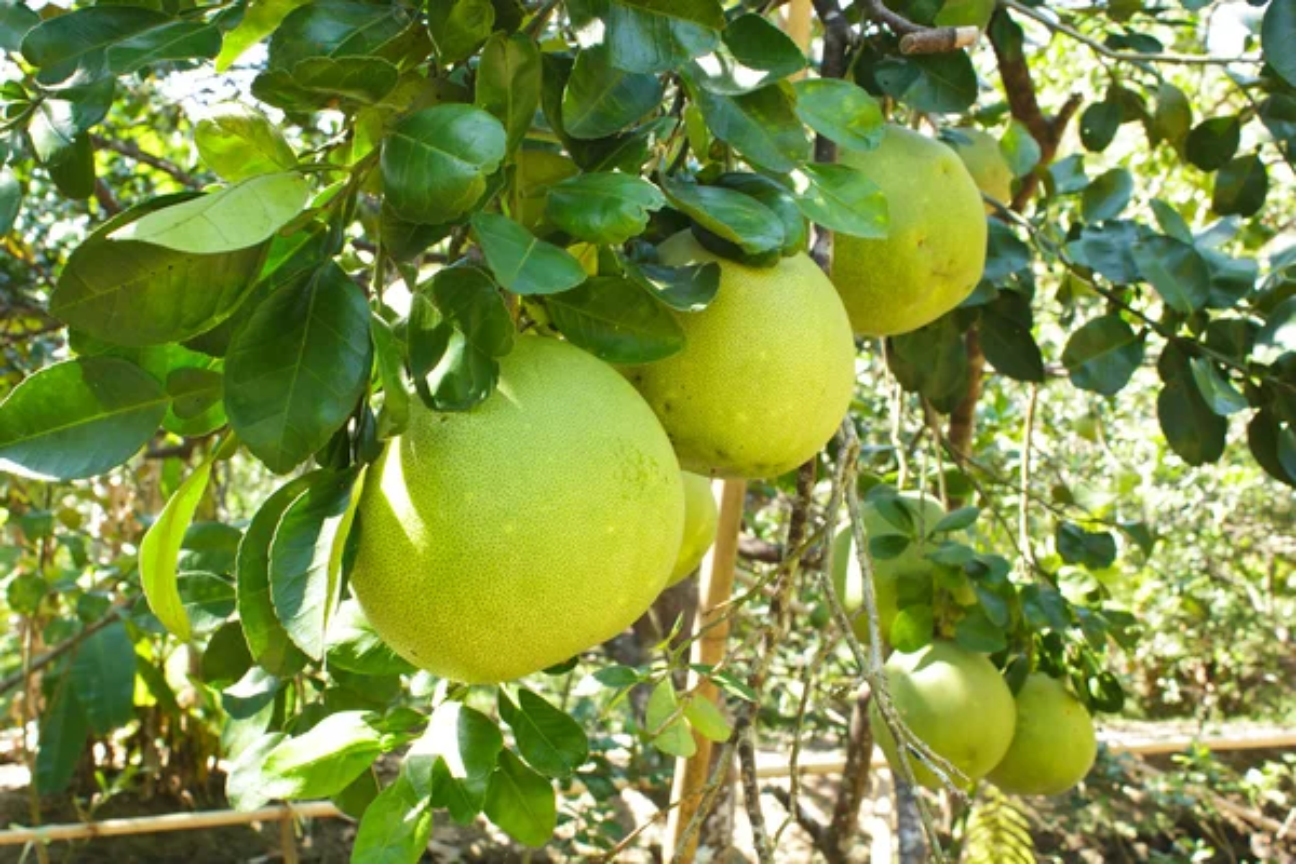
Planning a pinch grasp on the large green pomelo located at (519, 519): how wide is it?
5.7 inches.
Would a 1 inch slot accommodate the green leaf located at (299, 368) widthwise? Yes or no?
No.
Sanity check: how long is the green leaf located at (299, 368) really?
3.6 inches.
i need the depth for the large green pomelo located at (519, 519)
32.9 inches.
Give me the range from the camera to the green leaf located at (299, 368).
31.5 inches.
